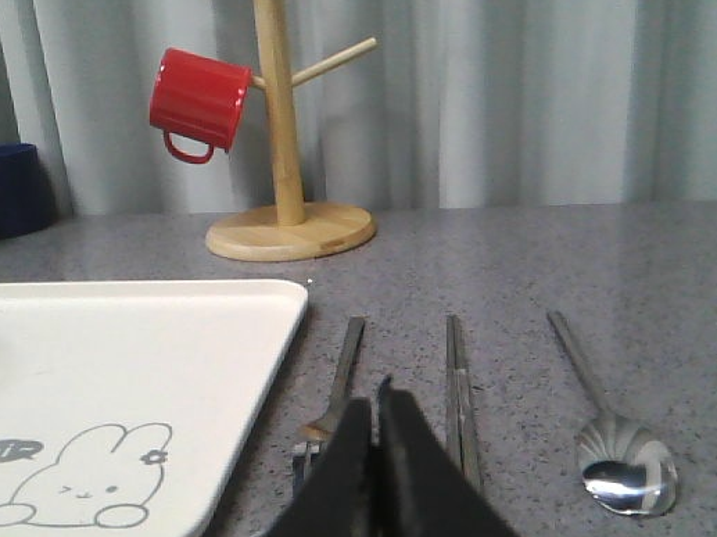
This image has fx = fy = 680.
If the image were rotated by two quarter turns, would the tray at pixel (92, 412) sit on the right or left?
right
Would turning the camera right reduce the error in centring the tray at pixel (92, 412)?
no
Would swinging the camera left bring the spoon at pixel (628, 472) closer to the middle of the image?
no
